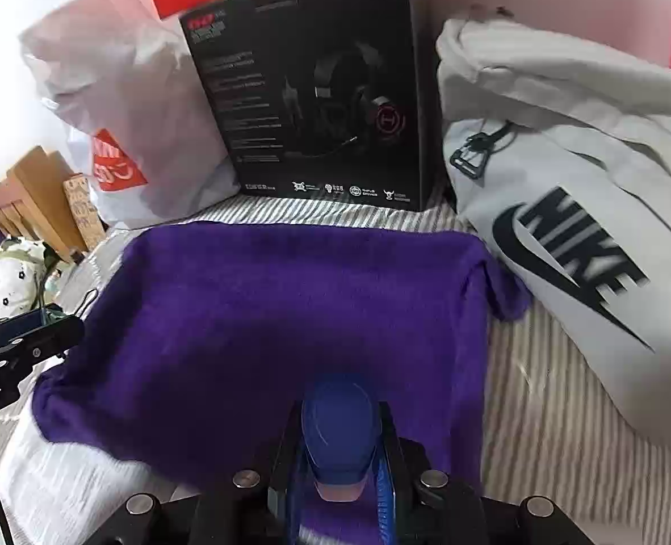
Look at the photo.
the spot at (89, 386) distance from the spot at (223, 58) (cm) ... 31.9
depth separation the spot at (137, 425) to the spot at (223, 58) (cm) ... 5.0
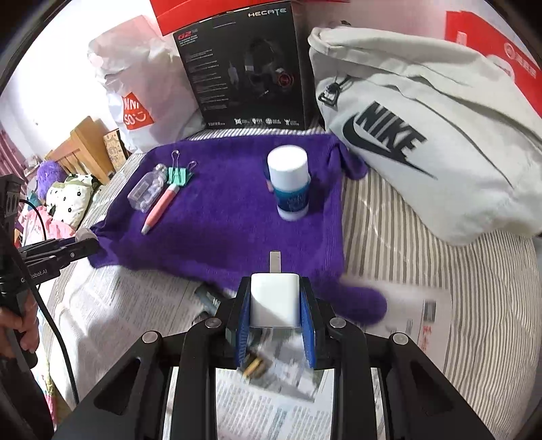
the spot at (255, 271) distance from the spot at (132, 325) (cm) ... 16.8
